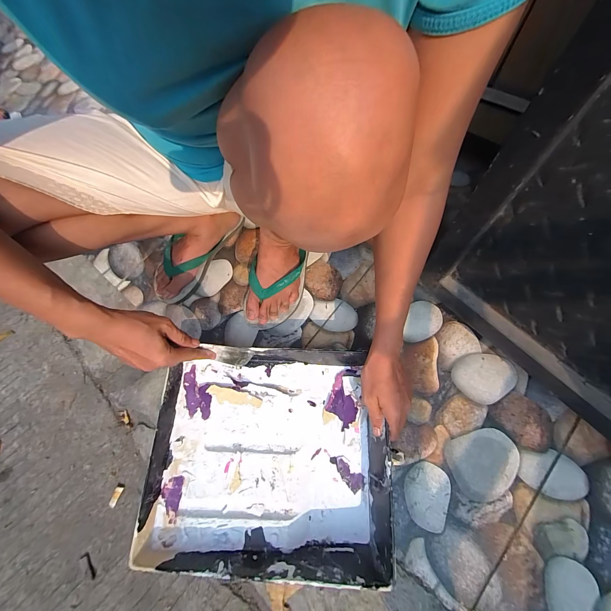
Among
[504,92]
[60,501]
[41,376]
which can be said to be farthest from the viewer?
[41,376]

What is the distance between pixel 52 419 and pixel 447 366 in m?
0.701

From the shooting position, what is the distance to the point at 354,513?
0.412m

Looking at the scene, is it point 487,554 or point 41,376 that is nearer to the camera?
point 487,554

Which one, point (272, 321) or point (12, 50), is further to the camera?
point (12, 50)

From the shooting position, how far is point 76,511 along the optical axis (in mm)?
434

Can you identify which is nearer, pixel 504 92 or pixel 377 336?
pixel 504 92

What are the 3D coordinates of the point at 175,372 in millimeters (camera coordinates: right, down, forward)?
(-215, 111, 455)

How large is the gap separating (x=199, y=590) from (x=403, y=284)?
20.26 inches

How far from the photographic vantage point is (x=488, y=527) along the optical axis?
0.390 m

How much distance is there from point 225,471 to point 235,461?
1.9 cm

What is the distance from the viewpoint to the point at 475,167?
0.946 feet

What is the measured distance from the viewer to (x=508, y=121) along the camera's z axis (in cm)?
24.6

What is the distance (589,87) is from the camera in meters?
0.195

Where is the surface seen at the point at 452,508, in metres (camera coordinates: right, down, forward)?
(0.215, 0.298, 0.404)

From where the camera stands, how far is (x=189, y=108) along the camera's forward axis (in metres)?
0.205

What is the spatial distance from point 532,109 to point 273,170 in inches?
9.36

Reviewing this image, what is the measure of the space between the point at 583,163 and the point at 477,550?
48.7 centimetres

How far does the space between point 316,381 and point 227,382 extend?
150 millimetres

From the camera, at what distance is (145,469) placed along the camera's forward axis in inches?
18.42

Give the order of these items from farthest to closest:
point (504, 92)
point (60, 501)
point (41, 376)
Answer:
1. point (41, 376)
2. point (60, 501)
3. point (504, 92)

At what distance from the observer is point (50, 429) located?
485 millimetres

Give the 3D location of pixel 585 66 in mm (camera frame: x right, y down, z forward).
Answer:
(195, -166, 191)
